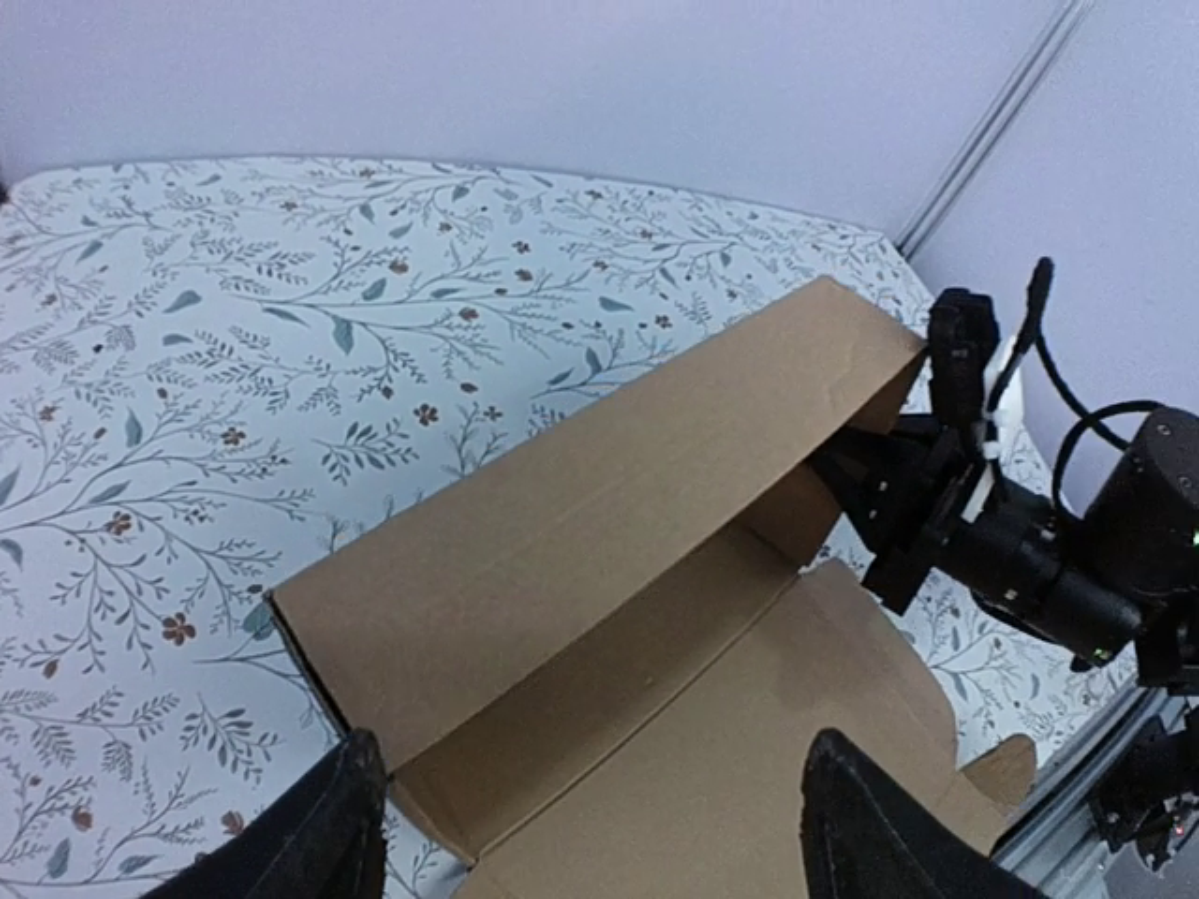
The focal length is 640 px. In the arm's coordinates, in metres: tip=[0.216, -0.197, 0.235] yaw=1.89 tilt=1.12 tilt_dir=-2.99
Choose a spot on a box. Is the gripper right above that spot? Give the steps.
Box: pixel (589, 656)
Going straight down, the gripper lands at: (435, 825)
Gap right in the image ≈ 0.074 m
Gap up in the image ≈ 0.098 m
Image right, in the arm's axes = (cos(yaw), sin(yaw)) = (cos(1.89), sin(1.89)) = (-0.314, 0.949)
Image up, in the arm's axes = (-sin(yaw), cos(yaw)) = (-0.949, -0.314)
Move = gap right * image right + gap up * image up = 0.074 * (-0.314, 0.949) + 0.098 * (-0.949, -0.314) = (-0.116, 0.039) m
New position = tip + move = (0.216, -0.197) + (-0.116, 0.039) = (0.100, -0.158) m
Distance to move = sqrt((-0.116)^2 + 0.039^2) = 0.122 m
Lined up (within 0.02 m)? 0.122 >= 0.02, so no
